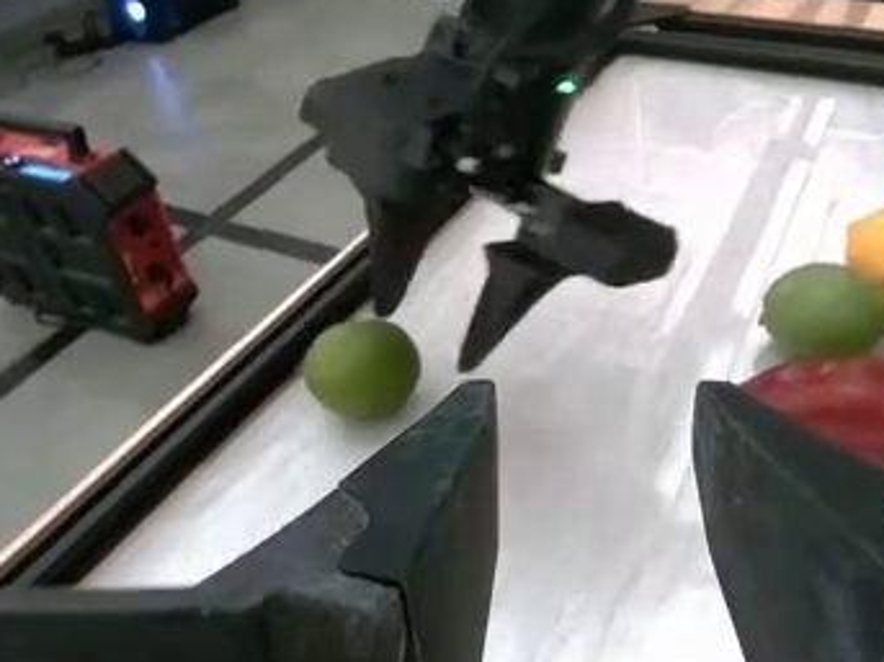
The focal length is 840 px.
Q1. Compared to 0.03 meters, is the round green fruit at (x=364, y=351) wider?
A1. Yes

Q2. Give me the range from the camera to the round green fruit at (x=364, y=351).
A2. Relative to the camera, the round green fruit at (x=364, y=351) sits at a depth of 15.1 inches.

